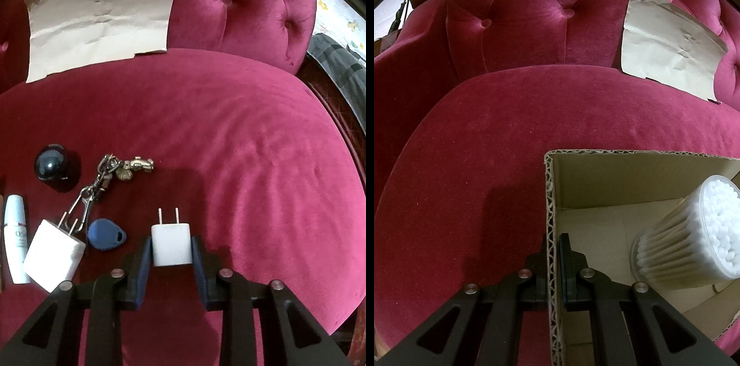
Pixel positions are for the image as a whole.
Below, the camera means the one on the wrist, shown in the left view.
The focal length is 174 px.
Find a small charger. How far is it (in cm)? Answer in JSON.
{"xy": [171, 244], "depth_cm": 11.4}
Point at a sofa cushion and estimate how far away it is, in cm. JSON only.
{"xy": [259, 169], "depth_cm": 16.9}
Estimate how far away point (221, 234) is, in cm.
14.3
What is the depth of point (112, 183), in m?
0.150
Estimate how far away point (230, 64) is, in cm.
25.0
